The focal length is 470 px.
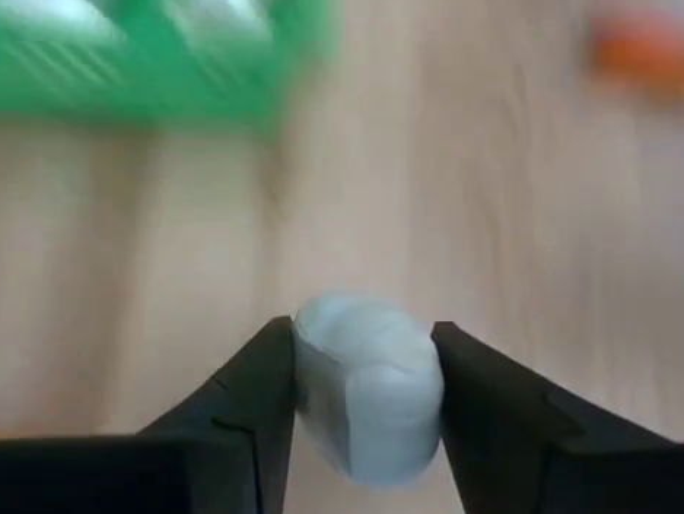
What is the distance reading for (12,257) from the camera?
151 mm

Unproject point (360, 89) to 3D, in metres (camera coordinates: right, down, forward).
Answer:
(0.007, -0.065, 0.184)

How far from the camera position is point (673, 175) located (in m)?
0.193

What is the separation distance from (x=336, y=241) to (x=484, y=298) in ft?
0.186

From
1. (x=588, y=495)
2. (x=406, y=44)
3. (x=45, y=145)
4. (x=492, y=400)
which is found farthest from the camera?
(x=406, y=44)

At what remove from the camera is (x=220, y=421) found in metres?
0.061

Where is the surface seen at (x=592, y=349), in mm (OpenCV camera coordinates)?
(89, 33, 170)

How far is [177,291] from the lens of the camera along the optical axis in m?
0.155

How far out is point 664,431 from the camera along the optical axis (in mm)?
166

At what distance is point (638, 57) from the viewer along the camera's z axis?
194 mm

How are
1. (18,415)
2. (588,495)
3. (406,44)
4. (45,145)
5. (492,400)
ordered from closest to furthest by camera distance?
(588,495) → (492,400) → (18,415) → (45,145) → (406,44)

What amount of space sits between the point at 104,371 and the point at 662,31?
0.808 feet

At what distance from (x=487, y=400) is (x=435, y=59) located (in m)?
0.155

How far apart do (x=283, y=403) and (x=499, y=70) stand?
6.71 inches

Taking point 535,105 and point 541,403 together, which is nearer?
point 541,403

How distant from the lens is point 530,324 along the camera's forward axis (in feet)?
0.555

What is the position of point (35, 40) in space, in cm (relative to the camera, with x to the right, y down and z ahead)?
(-8.0, -5.7, 12.0)

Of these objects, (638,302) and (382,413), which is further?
(638,302)

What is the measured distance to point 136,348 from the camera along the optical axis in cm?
14.9

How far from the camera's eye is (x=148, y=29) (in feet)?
0.397

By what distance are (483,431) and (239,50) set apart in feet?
0.363

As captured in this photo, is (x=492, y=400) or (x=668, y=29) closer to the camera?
(x=492, y=400)

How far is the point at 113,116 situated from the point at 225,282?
7.4cm
